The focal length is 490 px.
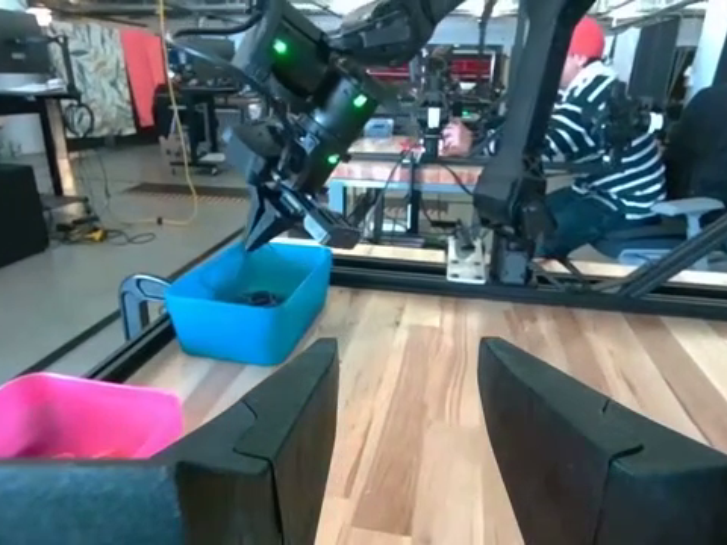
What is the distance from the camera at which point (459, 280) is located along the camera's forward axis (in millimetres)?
638

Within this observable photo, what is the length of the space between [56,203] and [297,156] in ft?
13.149

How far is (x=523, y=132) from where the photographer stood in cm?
57.0

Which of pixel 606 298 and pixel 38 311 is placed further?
pixel 38 311

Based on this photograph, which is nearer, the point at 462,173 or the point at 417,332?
the point at 417,332

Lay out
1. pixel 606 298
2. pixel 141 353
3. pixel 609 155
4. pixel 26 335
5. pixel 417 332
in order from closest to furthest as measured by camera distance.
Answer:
pixel 141 353 → pixel 417 332 → pixel 606 298 → pixel 609 155 → pixel 26 335

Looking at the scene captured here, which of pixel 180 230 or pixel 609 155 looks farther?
pixel 180 230

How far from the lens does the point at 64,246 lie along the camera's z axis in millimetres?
3422

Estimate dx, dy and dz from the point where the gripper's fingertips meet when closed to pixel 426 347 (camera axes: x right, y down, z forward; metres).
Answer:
(0.055, 0.059, 0.407)

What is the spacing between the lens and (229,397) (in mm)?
431

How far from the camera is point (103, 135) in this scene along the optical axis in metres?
5.294

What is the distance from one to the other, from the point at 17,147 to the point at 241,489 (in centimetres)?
493.9

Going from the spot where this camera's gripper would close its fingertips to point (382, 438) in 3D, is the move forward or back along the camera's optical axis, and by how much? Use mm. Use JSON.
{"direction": "forward", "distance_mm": 276}

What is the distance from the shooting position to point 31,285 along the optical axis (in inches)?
109.71

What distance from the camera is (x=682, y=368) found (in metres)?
0.484

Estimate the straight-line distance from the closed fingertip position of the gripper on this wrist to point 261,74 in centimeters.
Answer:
37.3

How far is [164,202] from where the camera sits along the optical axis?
454.7 centimetres

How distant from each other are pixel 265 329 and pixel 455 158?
141.4 centimetres

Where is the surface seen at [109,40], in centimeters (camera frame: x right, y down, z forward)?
(-264.1, -242.1, 511.4)

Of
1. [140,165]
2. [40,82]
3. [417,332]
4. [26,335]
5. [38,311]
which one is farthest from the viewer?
[140,165]

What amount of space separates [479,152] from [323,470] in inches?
71.34

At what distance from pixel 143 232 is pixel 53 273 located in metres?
0.883

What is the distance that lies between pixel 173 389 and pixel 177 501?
0.442 m

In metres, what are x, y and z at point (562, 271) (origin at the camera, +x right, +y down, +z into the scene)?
(0.270, -0.001, 0.660)

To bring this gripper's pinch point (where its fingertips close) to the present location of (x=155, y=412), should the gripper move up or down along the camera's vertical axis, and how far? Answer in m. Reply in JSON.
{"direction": "down", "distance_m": 0.073}

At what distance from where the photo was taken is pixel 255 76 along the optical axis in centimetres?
41.7

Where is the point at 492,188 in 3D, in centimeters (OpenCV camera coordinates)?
(15.7, -10.2, 59.3)
